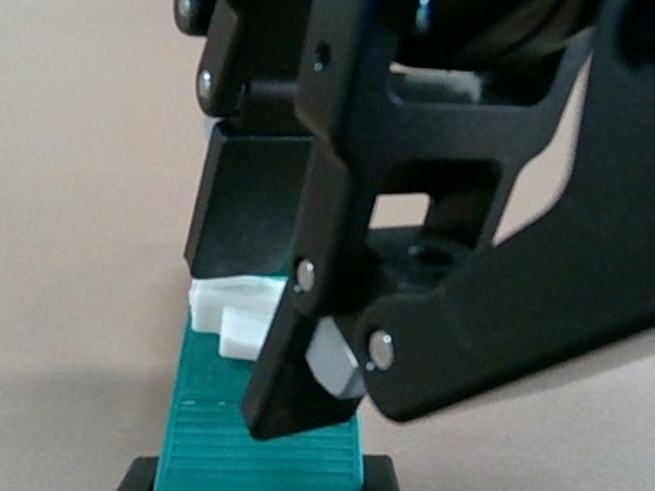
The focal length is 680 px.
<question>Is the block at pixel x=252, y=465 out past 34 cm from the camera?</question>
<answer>no</answer>
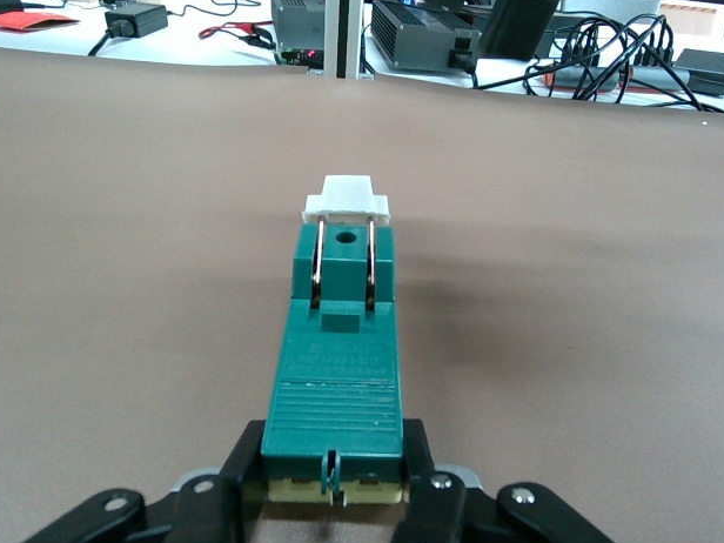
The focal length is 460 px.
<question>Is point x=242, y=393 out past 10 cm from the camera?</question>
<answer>yes</answer>
